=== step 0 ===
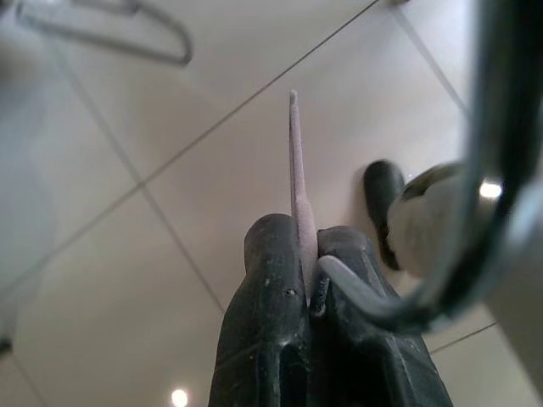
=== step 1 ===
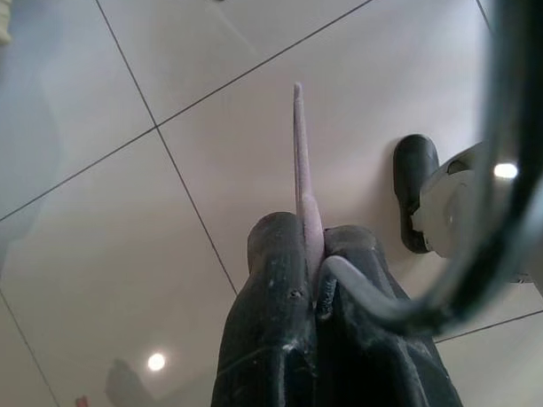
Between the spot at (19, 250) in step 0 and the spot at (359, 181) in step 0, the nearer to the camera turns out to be the spot at (359, 181) in step 0.
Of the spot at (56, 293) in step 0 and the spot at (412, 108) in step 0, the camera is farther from the spot at (56, 293) in step 0.
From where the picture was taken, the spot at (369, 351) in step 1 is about 6.0 cm away.
